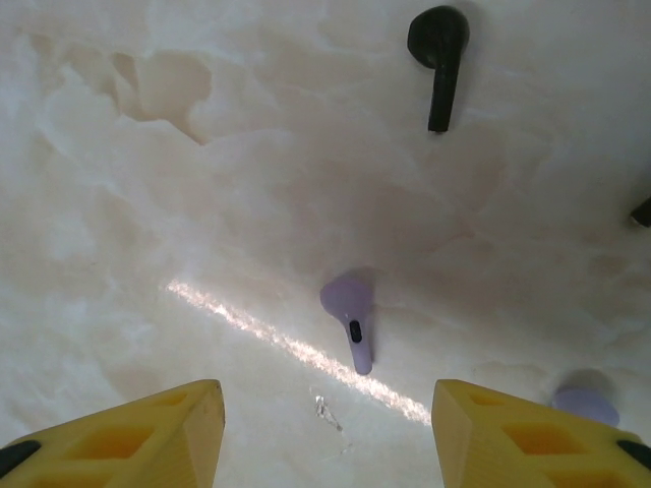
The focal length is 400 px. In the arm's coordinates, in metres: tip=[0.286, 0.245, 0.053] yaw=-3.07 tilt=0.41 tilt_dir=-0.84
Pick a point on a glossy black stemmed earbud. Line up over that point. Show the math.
Glossy black stemmed earbud: at (439, 33)
Where the gripper would land: (357, 343)
Offset right in the picture ≈ 0.023 m
Offset up in the picture ≈ 0.091 m
Picture right, in the arm's axes = (cos(yaw), sin(yaw)) = (cos(-3.07), sin(-3.07)) = (-0.997, -0.072)
Picture up, in the arm's axes = (-sin(yaw), cos(yaw)) = (0.072, -0.997)
Move = offset right × picture right + offset up × picture up = 0.023 × (-0.997, -0.072) + 0.091 × (0.072, -0.997) = (-0.016, -0.092) m
Goal = tip + move = (0.286, 0.245) + (-0.016, -0.092) = (0.270, 0.153) m
Length of the move = √((-0.016)² + (-0.092)²) = 0.093 m
Already lined up (within 0.02 m)? 0.093 ≥ 0.02, so no
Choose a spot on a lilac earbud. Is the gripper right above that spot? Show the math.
Lilac earbud: at (347, 297)
Where the gripper would land: (357, 343)
Offset right in the picture ≈ -0.004 m
Offset up in the picture ≈ 0.016 m
Picture right, in the arm's axes = (cos(yaw), sin(yaw)) = (cos(-3.07), sin(-3.07)) = (-0.997, -0.072)
Picture up, in the arm's axes = (-sin(yaw), cos(yaw)) = (0.072, -0.997)
Move = offset right × picture right + offset up × picture up = -0.004 × (-0.997, -0.072) + 0.016 × (0.072, -0.997) = (0.005, -0.016) m
Goal = tip + move = (0.286, 0.245) + (0.005, -0.016) = (0.291, 0.229) m
Length of the move = √(0.005² + (-0.016)²) = 0.017 m
Lined up (within 0.02 m)? 0.017 < 0.02, so yes
